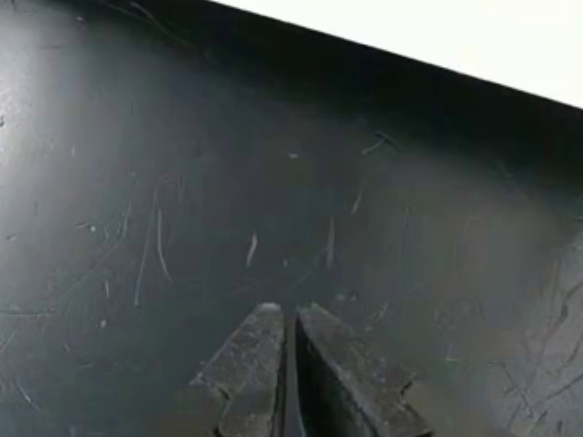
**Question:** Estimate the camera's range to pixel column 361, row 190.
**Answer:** It's about 22.6cm away.

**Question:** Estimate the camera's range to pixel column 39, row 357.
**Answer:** It's about 22.3cm away.

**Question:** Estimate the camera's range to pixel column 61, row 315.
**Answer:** It's about 22.8cm away.

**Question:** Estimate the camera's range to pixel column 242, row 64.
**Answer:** It's about 25.6cm away.

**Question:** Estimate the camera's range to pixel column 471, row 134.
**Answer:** It's about 22.7cm away.

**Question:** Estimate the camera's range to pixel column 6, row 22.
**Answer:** It's about 29.3cm away.

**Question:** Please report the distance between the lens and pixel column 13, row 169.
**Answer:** The camera is 25.8cm from pixel column 13, row 169.

